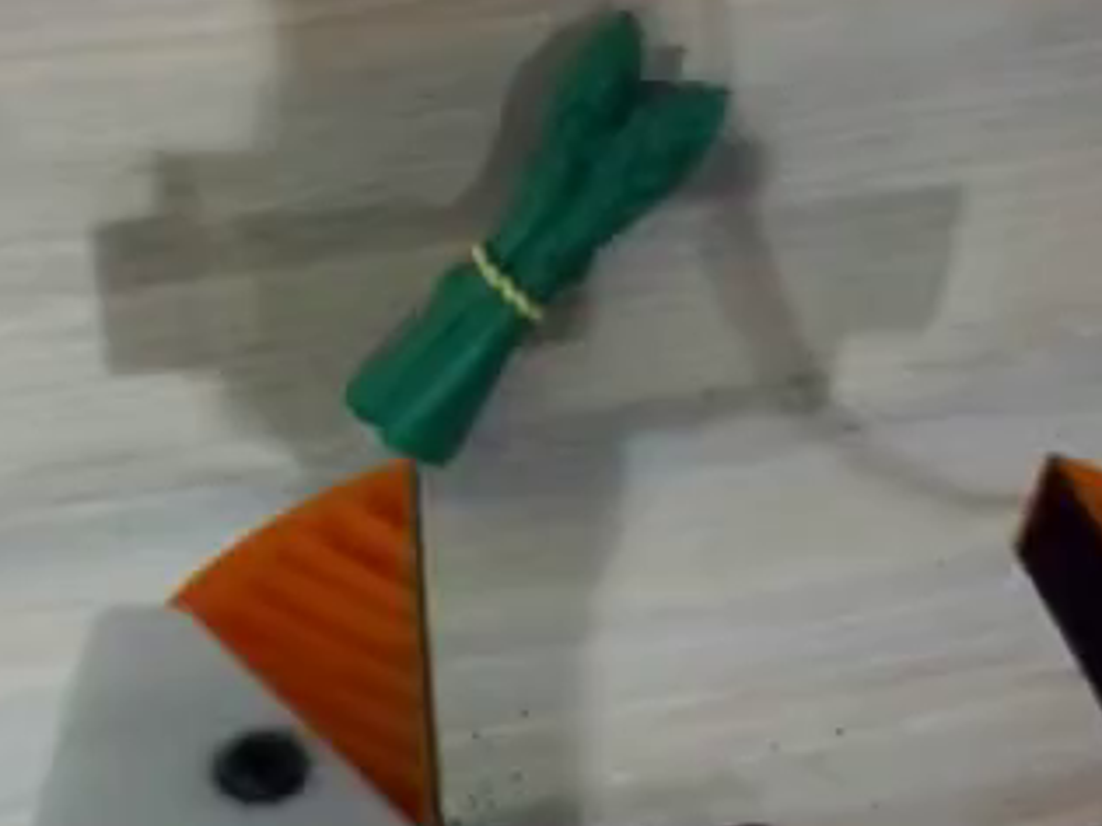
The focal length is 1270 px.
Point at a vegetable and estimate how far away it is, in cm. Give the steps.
Position in the image: (537, 243)
Opposite edges: (375, 429), (656, 80)
Apparent size = sqrt((656 - 375)^2 + (429 - 80)^2) = 448 px
True size ≈ 8.7 cm
Depth = focal length * true size / apparent size = 1270 * 8.7 / 448 = 24.7 cm
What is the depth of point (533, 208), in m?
0.25
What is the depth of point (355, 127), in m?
0.25
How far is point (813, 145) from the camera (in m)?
0.27
